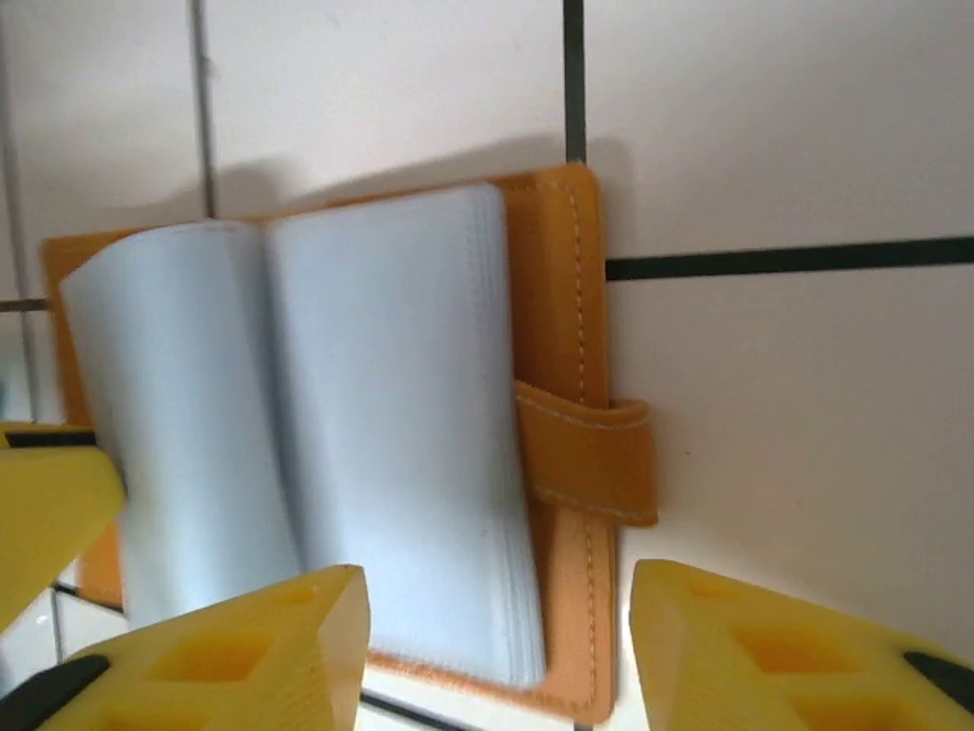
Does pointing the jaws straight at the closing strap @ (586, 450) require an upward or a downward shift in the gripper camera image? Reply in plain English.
The gripper, to aim squarely at the closing strap @ (586, 450), must move in the image up.
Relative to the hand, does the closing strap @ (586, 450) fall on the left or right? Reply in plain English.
The closing strap @ (586, 450) lies to the gripper's right.
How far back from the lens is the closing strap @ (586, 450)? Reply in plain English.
The z-distance from the camera to the closing strap @ (586, 450) is 4.1 inches.
